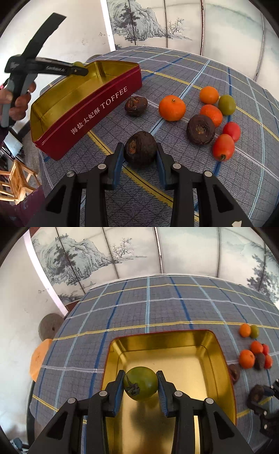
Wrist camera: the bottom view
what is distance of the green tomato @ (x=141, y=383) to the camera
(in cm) 9.5 cm
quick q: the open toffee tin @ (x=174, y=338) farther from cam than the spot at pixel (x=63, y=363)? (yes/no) No
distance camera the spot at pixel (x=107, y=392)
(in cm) 7.7 cm
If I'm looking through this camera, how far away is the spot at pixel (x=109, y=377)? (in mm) 149 mm
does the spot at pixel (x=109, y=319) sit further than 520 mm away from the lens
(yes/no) No
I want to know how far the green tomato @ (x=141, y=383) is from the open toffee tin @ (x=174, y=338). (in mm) 106 mm
